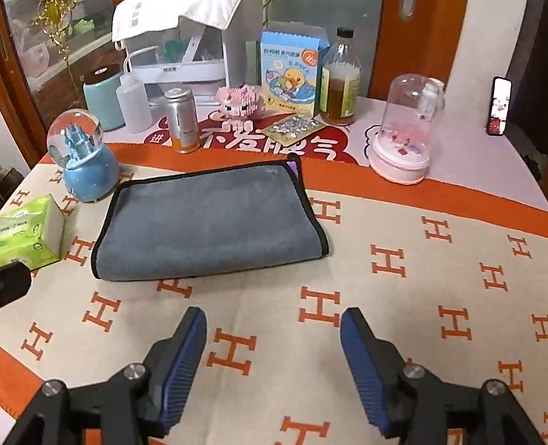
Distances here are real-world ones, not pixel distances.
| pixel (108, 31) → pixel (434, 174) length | 1976 mm |
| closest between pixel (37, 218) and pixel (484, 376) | pixel (484, 376) |
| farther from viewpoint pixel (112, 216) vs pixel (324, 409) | pixel (112, 216) |
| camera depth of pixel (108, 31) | 1385 mm |
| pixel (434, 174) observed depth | 480 mm |
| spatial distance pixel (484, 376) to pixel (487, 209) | 299 mm |
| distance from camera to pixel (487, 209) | 427 mm |
